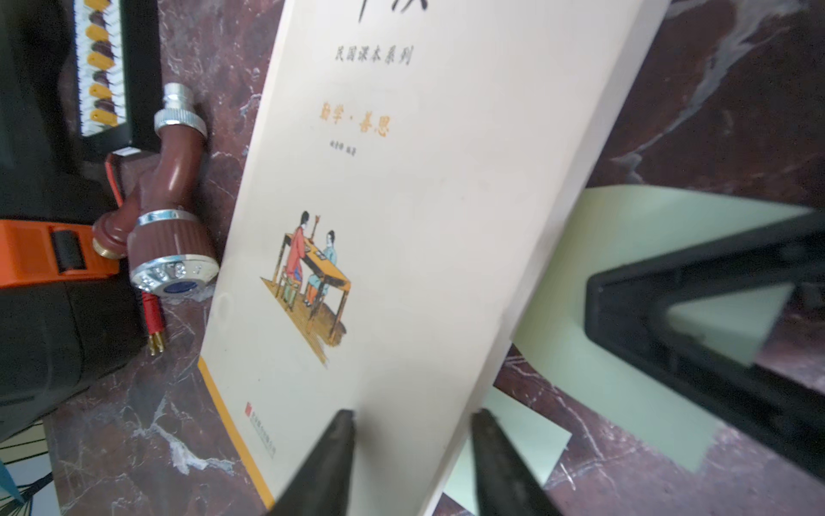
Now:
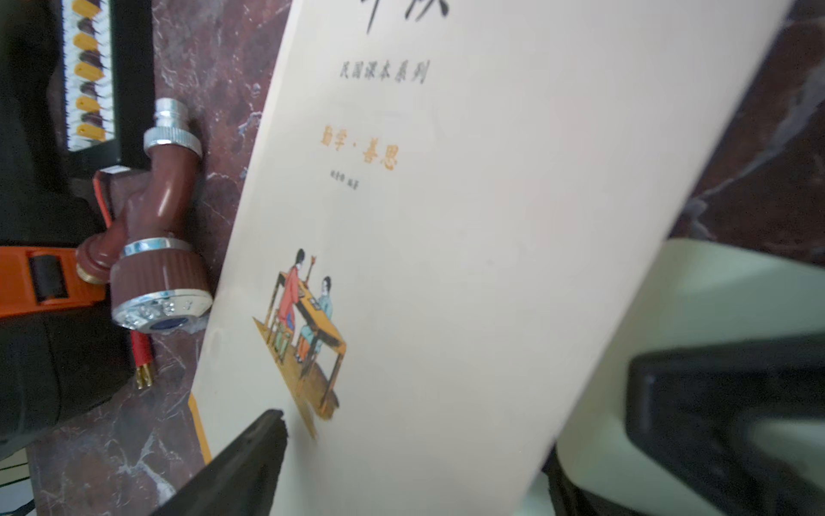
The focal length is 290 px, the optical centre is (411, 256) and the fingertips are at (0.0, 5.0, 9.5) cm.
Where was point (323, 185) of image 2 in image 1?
[323, 154]
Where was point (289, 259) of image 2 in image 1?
[294, 221]
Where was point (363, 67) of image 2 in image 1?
[357, 51]
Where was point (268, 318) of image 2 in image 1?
[276, 275]
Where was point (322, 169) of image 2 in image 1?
[322, 140]
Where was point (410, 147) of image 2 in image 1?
[400, 116]
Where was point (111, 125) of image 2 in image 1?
[122, 110]
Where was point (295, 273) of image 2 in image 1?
[300, 232]
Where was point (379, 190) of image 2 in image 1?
[374, 154]
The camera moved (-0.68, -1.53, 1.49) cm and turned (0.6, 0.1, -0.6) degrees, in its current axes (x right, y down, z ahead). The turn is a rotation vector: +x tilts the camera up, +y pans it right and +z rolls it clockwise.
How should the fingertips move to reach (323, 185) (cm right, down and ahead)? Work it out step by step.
In image 1: (323, 154)
Lens distortion: small, but non-square pixels can throw off triangulation
Depth by eye ≈ 11.9 cm
Right of the camera ≈ -3.6 cm
Down from the camera ≈ -2.7 cm
Offset = (right, down, depth) − fingertips = (-3.6, -2.7, 11.9) − (0.0, 5.0, 9.5) = (-3.6, -7.7, 2.4) cm
Would the fingertips close on that exact spot? no
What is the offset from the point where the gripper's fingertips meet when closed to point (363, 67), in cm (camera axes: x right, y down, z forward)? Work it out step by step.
In image 1: (357, 51)
Lens distortion: small, but non-square pixels can throw off triangulation
Depth by eye ≈ 11.0 cm
Right of the camera ≈ -1.8 cm
Down from the camera ≈ -6.7 cm
Offset = (right, down, depth) − fingertips = (-1.8, -6.7, 11.0) − (0.0, 5.0, 9.5) = (-1.8, -11.7, 1.5) cm
Would the fingertips close on that exact spot? no
